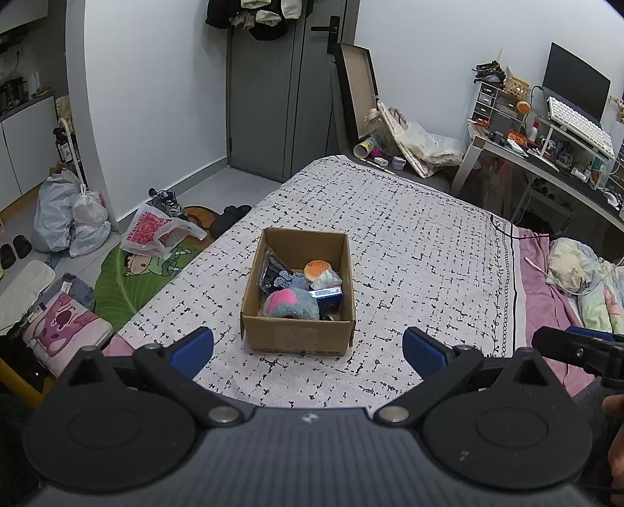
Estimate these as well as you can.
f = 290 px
[INFO] Euclidean distance the open cardboard box at x=298, y=337 to the blue-and-white packet at x=325, y=294 (centimetres): 9.7
[INFO] viewer distance to the open cardboard box at x=298, y=337 (centimetres): 39.3
[INFO] the dark crinkly packet at x=269, y=268 distance from viewpoint (centimetres): 49.3
[INFO] more distant: the green mat at x=132, y=279 or the orange bun-shaped squishy at x=317, y=267: green mat
[INFO] closest between the patterned bedspread at x=421, y=249 and the blue-and-white packet at x=325, y=294: blue-and-white packet
[INFO] d(the dark crinkly packet at x=269, y=268, the orange bun-shaped squishy at x=317, y=267) (centimetres): 8.8
